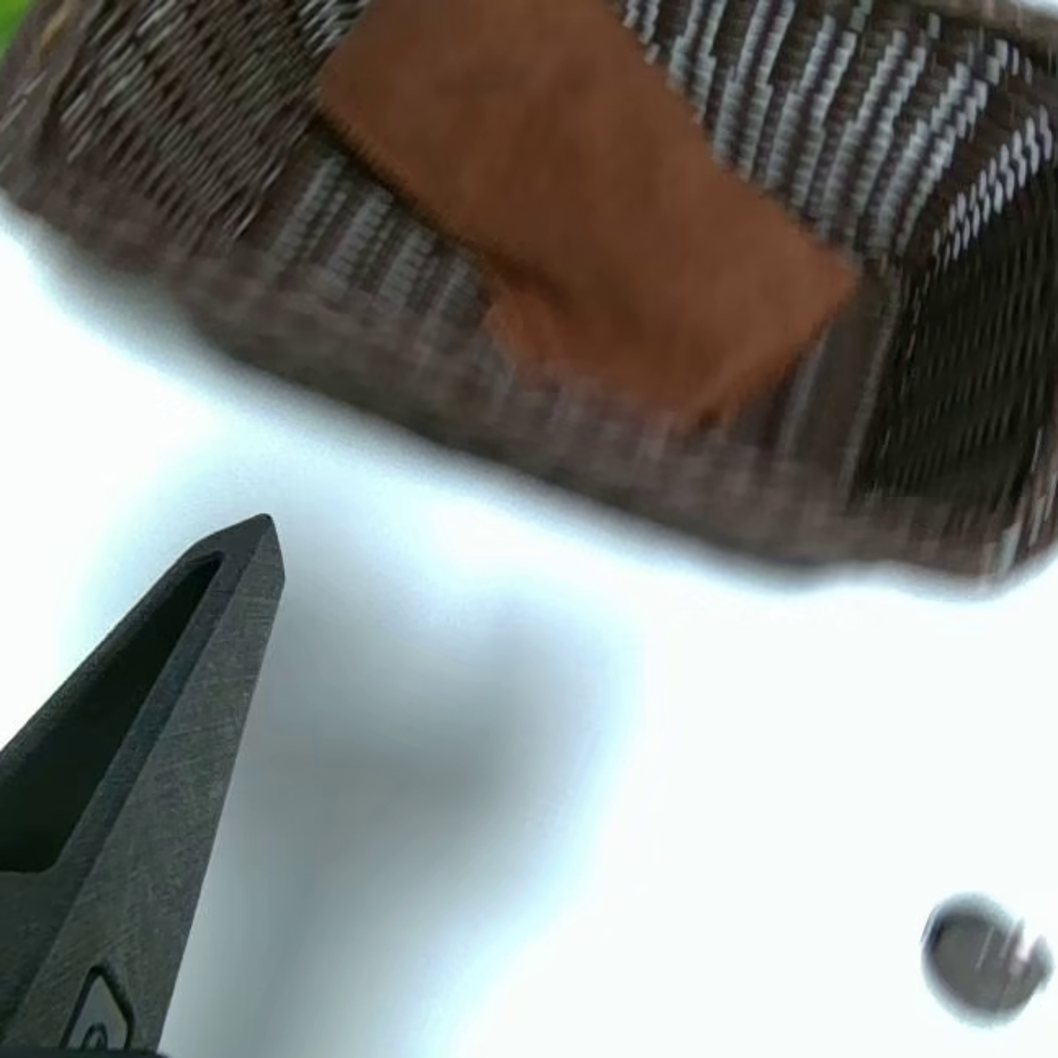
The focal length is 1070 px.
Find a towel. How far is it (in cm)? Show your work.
Pixel: (582, 198)
Opposite edges: (484, 275), (681, 93)
Size in pixels = sqrt((681 - 484)^2 + (275 - 93)^2) = 268 px
Actual size ≈ 8.9 cm
Depth = focal length * actual size / size in pixels = 1070 * 8.9 / 268 = 35.5 cm
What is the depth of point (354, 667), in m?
0.34
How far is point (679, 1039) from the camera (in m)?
0.31
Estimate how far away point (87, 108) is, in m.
0.29
